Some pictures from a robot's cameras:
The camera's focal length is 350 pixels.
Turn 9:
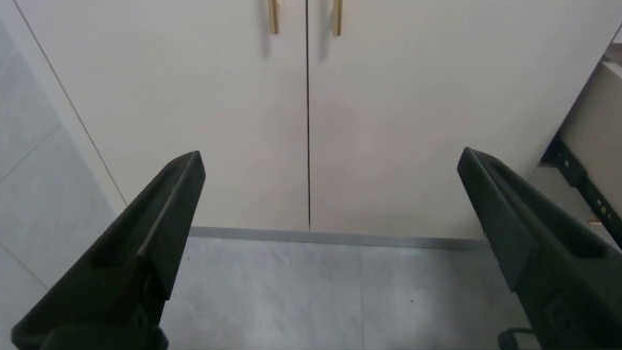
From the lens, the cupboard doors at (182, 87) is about 53 centimeters away.
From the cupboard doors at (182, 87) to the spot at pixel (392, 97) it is 32 centimeters.
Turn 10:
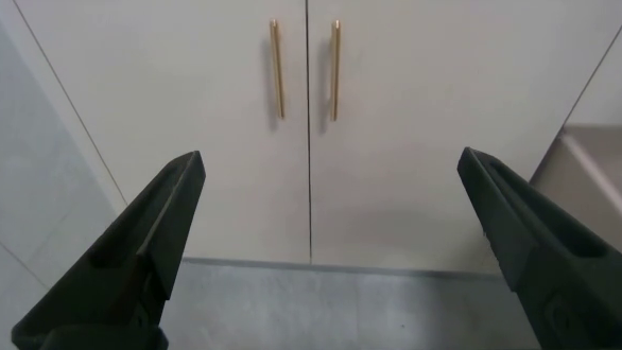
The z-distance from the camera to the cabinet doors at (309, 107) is 54 centimeters.
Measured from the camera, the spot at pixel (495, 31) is 45 centimeters away.
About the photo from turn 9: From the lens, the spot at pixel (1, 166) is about 49 centimeters away.
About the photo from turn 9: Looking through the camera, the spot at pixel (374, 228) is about 74 centimeters away.
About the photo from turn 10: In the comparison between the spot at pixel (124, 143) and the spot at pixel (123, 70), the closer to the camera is the spot at pixel (123, 70).
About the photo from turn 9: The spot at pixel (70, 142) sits 61 centimeters from the camera.
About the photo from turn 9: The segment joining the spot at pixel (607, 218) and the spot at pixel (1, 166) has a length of 85 centimeters.
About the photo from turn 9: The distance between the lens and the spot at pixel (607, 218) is 47 centimeters.
